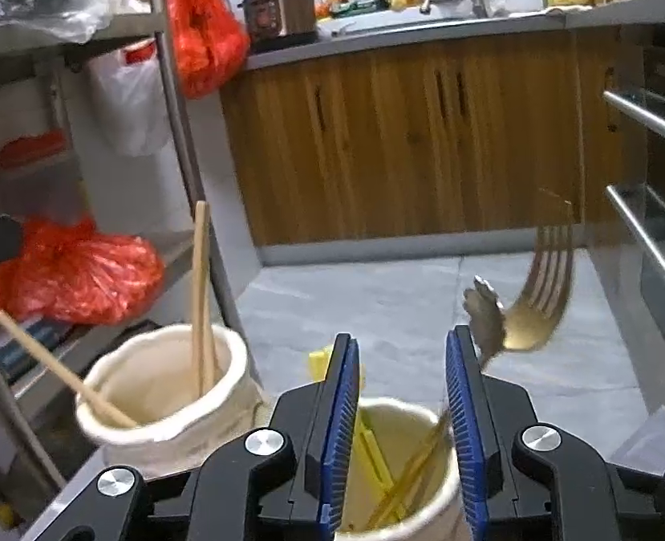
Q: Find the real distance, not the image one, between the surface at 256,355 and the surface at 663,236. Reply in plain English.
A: Measured point to point, the surface at 256,355 and the surface at 663,236 are 1.07 meters apart.
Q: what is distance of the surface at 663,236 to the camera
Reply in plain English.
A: From where the picture was taken, the surface at 663,236 is about 0.69 meters away.
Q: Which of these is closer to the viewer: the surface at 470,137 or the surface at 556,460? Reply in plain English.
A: Comparing the surface at 470,137 with the surface at 556,460, the nearer to the camera is the surface at 556,460.
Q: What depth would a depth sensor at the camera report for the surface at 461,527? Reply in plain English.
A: Along the camera's viewing axis, the surface at 461,527 is 0.17 meters out.
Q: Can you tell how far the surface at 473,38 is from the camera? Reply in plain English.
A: The range from the camera to the surface at 473,38 is 1.33 meters.
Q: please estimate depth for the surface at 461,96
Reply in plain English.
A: Measured from the camera, the surface at 461,96 is 1.42 meters away.
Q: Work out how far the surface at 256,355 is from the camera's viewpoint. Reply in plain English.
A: Along the camera's viewing axis, the surface at 256,355 is 1.38 meters out.
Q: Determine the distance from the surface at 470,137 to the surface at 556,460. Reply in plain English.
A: From the surface at 470,137 to the surface at 556,460 it is 1.52 meters.
